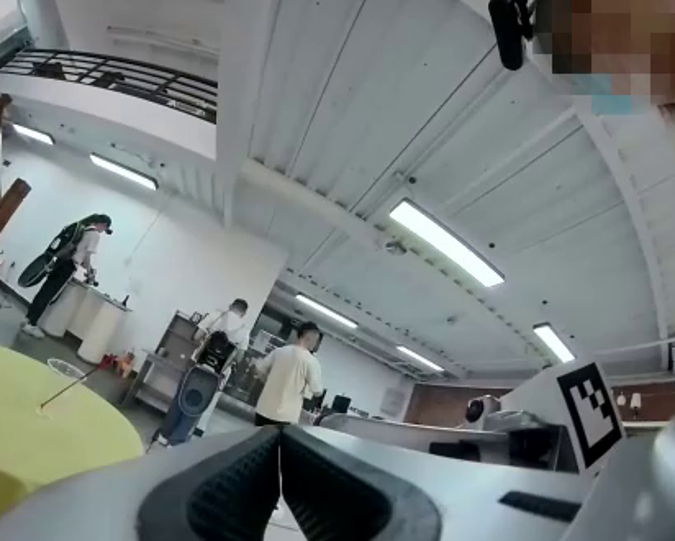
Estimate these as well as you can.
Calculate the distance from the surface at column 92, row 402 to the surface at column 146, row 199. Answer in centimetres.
About 341.5 centimetres
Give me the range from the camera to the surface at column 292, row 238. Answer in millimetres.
About 3266 millimetres
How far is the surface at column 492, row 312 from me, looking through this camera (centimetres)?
About 313.6 centimetres
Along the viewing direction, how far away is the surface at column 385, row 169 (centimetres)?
About 202.4 centimetres
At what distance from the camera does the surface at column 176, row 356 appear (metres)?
About 2.328 metres
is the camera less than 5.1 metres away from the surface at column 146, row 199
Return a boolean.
True
